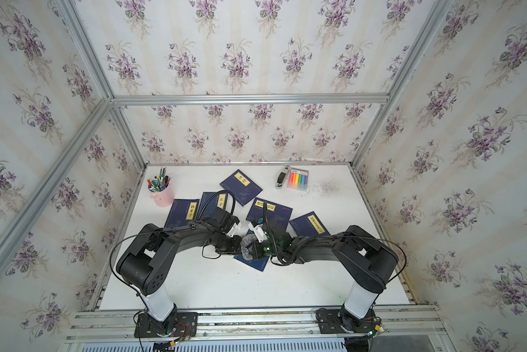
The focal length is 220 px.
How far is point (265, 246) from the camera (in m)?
0.81
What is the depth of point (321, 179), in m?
1.18
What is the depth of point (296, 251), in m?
0.66
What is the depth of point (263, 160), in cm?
128.0
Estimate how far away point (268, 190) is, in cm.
112.3
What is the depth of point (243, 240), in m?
0.89
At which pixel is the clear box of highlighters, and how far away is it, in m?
(298, 179), 1.158 m
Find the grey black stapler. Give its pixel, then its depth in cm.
(281, 180), 111.3 cm
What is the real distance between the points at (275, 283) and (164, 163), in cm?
86.9
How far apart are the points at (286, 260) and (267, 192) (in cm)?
46.2
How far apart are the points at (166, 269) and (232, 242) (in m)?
0.36
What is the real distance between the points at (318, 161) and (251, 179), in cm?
43.6
